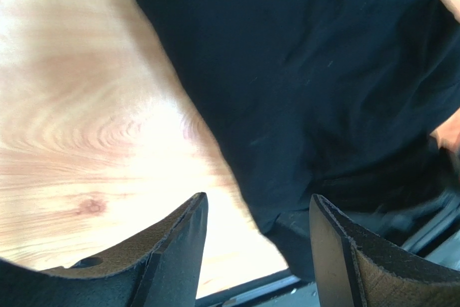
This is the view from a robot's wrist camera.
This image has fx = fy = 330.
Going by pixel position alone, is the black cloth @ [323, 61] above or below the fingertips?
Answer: above
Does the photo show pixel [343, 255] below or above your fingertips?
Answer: below
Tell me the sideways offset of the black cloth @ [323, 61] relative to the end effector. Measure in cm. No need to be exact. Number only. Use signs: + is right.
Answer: 5
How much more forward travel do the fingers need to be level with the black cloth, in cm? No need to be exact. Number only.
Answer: 14
